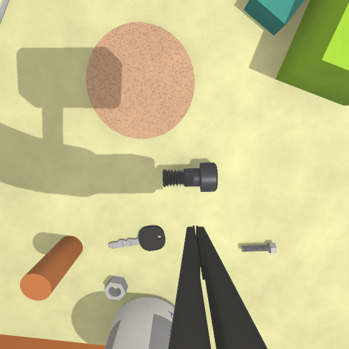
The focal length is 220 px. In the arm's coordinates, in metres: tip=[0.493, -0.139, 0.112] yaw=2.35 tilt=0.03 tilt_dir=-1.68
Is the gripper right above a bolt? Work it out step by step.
Bolt: pixel (193, 177)
Going straight down, the gripper lands at: (190, 192)
Gap right in the picture ≈ 0.002 m
Gap up in the picture ≈ 0.019 m
Picture right, in the arm's axes = (cos(yaw), sin(yaw)) = (cos(2.35), sin(2.35)) = (-0.703, 0.711)
Picture up, in the arm's axes = (-sin(yaw), cos(yaw)) = (-0.711, -0.703)
Move = gap right × picture right + gap up × picture up = 0.002 × (-0.703, 0.711) + 0.019 × (-0.711, -0.703) = (-0.015, -0.012) m
Goal = tip + move = (0.493, -0.139) + (-0.015, -0.012) = (0.478, -0.151) m
Length of the move = √((-0.015)² + (-0.012)²) = 0.019 m
Lined up (within 0.02 m)? 0.019 < 0.02, so yes
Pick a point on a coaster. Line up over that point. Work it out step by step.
Coaster: pixel (140, 80)
Going straight down, the gripper lands at: (190, 192)
Gap right in the picture ≈ -0.040 m
Gap up in the picture ≈ 0.096 m
Picture right, in the arm's axes = (cos(yaw), sin(yaw)) = (cos(2.35), sin(2.35)) = (-0.703, 0.711)
Picture up, in the arm's axes = (-sin(yaw), cos(yaw)) = (-0.711, -0.703)
Move = gap right × picture right + gap up × picture up = -0.040 × (-0.703, 0.711) + 0.096 × (-0.711, -0.703) = (-0.040, -0.096) m
Goal = tip + move = (0.493, -0.139) + (-0.040, -0.096) = (0.453, -0.235) m
Length of the move = √((-0.040)² + (-0.096)²) = 0.104 m
Lined up to begin with (within 0.02 m)? 0.104 ≥ 0.02, so no
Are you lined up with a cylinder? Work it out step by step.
Cylinder: pixel (51, 269)
Going straight down, the gripper lands at: (190, 192)
Gap right in the picture ≈ -0.111 m
Gap up in the picture ≈ -0.047 m
Picture right, in the arm's axes = (cos(yaw), sin(yaw)) = (cos(2.35), sin(2.35)) = (-0.703, 0.711)
Picture up, in the arm's axes = (-sin(yaw), cos(yaw)) = (-0.711, -0.703)
Move = gap right × picture right + gap up × picture up = -0.111 × (-0.703, 0.711) + (-0.047) × (-0.711, -0.703) = (0.111, -0.046) m
Goal = tip + move = (0.493, -0.139) + (0.111, -0.046) = (0.604, -0.185) m
Length of the move = √(0.111² + (-0.046)²) = 0.120 m
Lined up (within 0.02 m)? 0.120 ≥ 0.02, so no
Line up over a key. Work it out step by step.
Key: pixel (143, 239)
Going straight down, the gripper lands at: (190, 192)
Gap right in the picture ≈ -0.044 m
Gap up in the picture ≈ -0.046 m
Picture right, in the arm's axes = (cos(yaw), sin(yaw)) = (cos(2.35), sin(2.35)) = (-0.703, 0.711)
Picture up, in the arm's axes = (-sin(yaw), cos(yaw)) = (-0.711, -0.703)
Move = gap right × picture right + gap up × picture up = -0.044 × (-0.703, 0.711) + (-0.046) × (-0.711, -0.703) = (0.064, 0.001) m
Goal = tip + move = (0.493, -0.139) + (0.064, 0.001) = (0.557, -0.138) m
Length of the move = √(0.064² + 0.001²) = 0.064 m
Lined up to begin with (within 0.02 m)? 0.064 ≥ 0.02, so no
